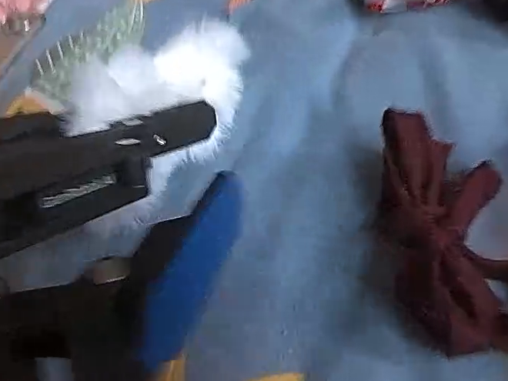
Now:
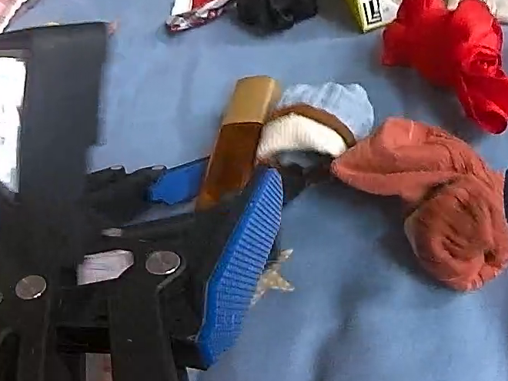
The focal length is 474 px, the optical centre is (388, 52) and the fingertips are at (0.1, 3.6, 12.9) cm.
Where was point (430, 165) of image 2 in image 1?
out of view
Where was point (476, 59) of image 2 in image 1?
out of view
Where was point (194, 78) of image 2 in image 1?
[446, 81]
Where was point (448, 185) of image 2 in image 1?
out of view
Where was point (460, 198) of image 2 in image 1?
out of view
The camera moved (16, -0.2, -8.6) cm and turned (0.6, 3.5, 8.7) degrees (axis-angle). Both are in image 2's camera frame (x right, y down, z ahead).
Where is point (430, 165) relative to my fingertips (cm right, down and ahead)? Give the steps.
Match in image 1: out of view, so can't triangulate
Estimated depth: about 19.1 cm
Right of the camera = (x - centre x) * depth / focal length = (430 - 388) * 19.1 / 474 = 1.7 cm
Down from the camera = (y - centre y) * depth / focal length = (165 - 52) * 19.1 / 474 = 4.6 cm
Offset = (right, down, depth) - fingertips = (1.7, 4.6, 19.1) - (0.1, 3.6, 12.9) = (1.6, 1.0, 6.2) cm
Between the fingers? no
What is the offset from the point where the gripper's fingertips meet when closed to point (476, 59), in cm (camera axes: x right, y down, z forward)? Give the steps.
Match in image 1: out of view, so can't triangulate
Estimated depth: about 22.6 cm
Right of the camera = (x - centre x) * depth / focal length = (476 - 388) * 22.6 / 474 = 4.2 cm
Down from the camera = (y - centre y) * depth / focal length = (59 - 52) * 22.6 / 474 = 0.3 cm
Offset = (right, down, depth) - fingertips = (4.2, 0.3, 22.6) - (0.1, 3.6, 12.9) = (4.1, -3.3, 9.7) cm
Between the fingers? no
